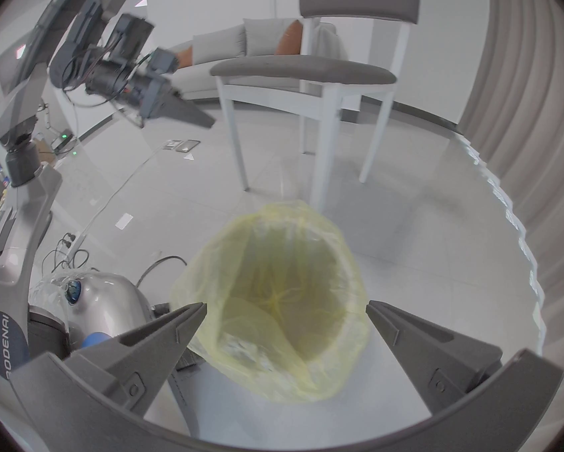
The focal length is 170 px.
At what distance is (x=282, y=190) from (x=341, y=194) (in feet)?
0.757

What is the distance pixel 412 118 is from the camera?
4.167 ft

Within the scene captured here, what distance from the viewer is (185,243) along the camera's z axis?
1.769 ft

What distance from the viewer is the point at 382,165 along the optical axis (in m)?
0.763

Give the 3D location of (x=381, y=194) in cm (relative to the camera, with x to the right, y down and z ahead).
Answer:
(41.3, -12.8, 64.3)

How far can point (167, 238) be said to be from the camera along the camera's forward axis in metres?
0.550

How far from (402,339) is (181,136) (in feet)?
4.625

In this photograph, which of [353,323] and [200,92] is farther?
[200,92]

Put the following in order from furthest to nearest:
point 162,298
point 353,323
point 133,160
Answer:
point 133,160 > point 162,298 > point 353,323

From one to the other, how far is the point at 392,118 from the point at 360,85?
146.0 cm

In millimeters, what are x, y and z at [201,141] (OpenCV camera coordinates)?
(-512, -533, 963)

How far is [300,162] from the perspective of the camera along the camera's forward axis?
0.778 metres

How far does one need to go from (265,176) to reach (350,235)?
42.4 centimetres

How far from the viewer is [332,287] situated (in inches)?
9.02

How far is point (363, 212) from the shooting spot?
0.591 meters

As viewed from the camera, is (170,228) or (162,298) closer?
(162,298)

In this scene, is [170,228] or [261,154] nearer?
[170,228]

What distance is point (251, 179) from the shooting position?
71.6 cm

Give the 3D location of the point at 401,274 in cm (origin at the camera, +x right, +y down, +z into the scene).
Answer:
(36.1, 14.8, 44.7)

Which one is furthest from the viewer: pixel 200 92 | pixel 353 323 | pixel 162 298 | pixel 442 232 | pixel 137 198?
pixel 200 92

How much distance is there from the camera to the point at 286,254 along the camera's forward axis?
0.308m

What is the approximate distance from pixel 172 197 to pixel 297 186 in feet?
1.782

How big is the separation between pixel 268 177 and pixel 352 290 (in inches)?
23.88
